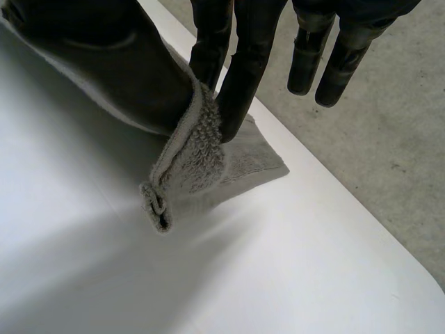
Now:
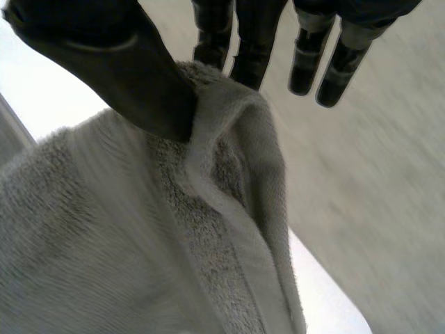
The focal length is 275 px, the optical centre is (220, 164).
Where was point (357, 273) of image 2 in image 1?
[423, 232]
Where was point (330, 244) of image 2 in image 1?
[393, 204]
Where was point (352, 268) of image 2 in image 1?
[418, 228]
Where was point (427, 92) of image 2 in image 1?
out of view
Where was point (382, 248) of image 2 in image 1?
out of view
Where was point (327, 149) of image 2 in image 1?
[389, 108]
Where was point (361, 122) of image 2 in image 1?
[426, 75]
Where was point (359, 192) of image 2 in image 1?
[425, 149]
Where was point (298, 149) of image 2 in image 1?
[356, 111]
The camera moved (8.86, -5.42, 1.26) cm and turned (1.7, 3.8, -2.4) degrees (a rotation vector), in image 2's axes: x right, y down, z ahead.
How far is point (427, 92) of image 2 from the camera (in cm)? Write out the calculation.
Match in image 1: out of view, so can't triangulate
Depth ≈ 48.1 cm
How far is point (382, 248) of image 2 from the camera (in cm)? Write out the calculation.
Match in image 1: out of view, so can't triangulate
Depth ≈ 54.4 cm
